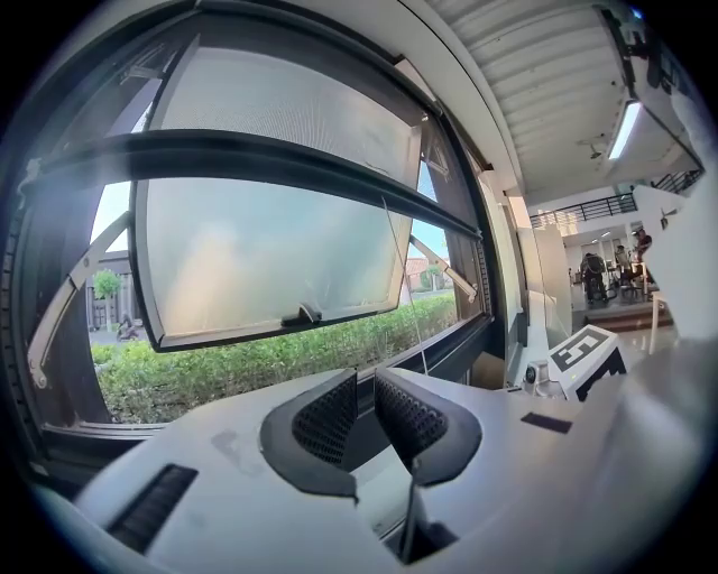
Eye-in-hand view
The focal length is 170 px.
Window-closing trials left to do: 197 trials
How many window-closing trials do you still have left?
197 trials
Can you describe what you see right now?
My gripper is in front of a dark-framed window with frosted glass, with a green hedge outside and a bright indoor space with people in the background on the right.
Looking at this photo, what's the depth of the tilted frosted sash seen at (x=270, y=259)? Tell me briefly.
Along the camera's viewing axis, the tilted frosted sash seen at (x=270, y=259) is 39.0 cm out.
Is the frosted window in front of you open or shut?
It's open.
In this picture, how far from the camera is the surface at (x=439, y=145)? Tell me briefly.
The depth of the surface at (x=439, y=145) is 46.8 cm.
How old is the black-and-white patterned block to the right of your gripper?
Can't tell from the photo.
